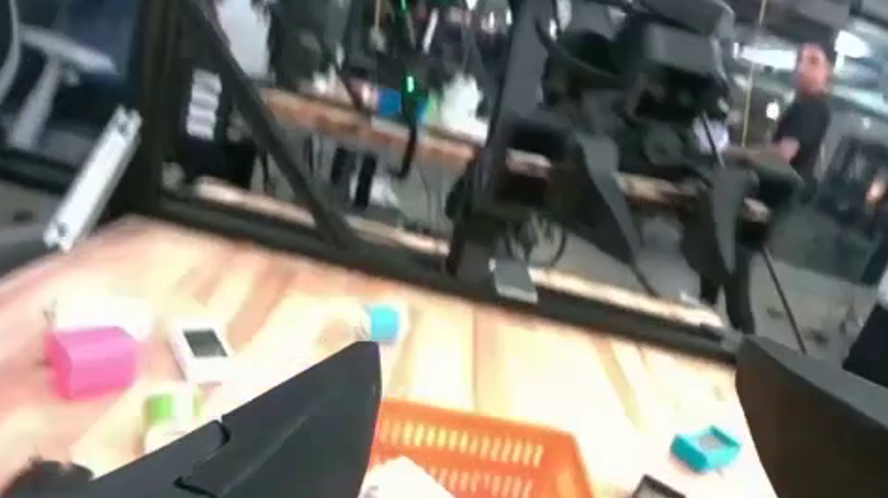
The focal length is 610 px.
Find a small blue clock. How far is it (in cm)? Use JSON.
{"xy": [704, 450], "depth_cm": 51.5}
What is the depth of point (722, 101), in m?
0.346
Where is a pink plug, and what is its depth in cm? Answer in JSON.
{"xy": [92, 355], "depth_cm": 36.5}
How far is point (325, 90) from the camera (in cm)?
182.7
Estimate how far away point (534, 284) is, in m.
0.767
